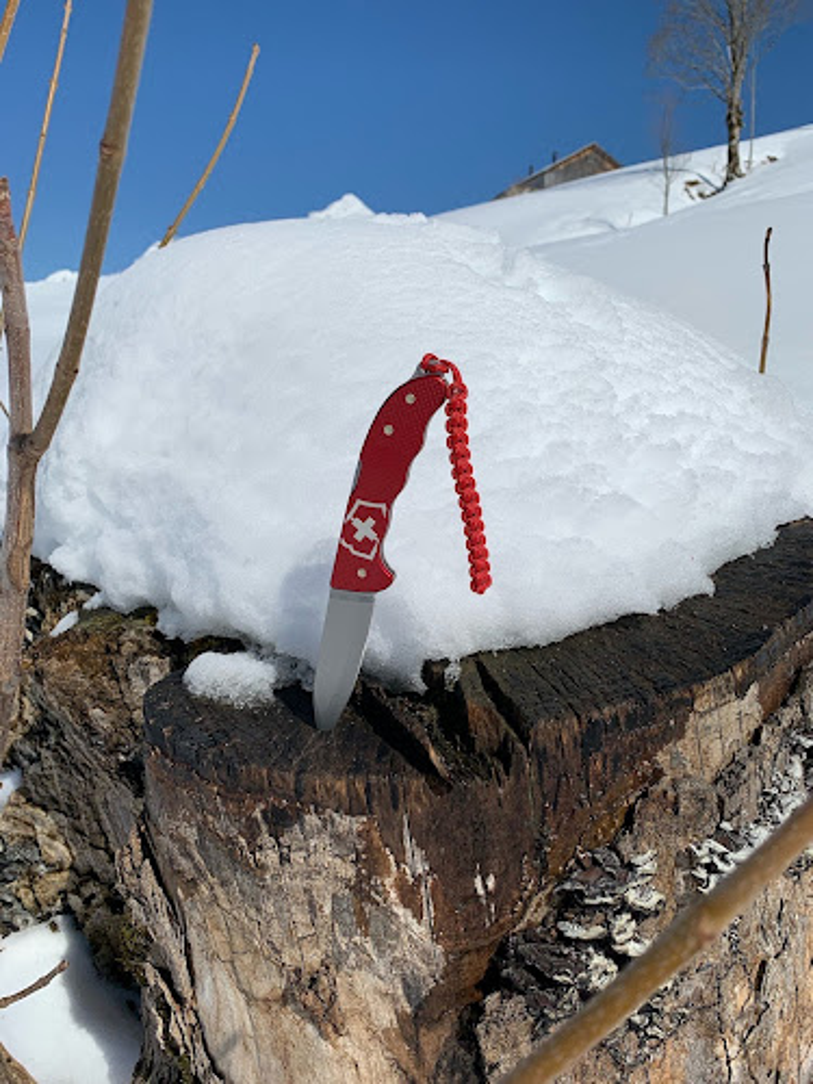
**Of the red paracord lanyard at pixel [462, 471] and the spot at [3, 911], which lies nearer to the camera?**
Going with the red paracord lanyard at pixel [462, 471].

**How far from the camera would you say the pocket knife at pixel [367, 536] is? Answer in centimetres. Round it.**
Estimated at 65 cm.

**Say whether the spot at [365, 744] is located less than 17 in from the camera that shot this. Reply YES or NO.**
NO

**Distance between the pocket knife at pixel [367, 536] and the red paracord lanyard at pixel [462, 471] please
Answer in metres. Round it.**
They're about 0.06 m apart.

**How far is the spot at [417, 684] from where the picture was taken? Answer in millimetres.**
About 711 mm from the camera.

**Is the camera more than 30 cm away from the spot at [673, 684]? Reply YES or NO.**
YES

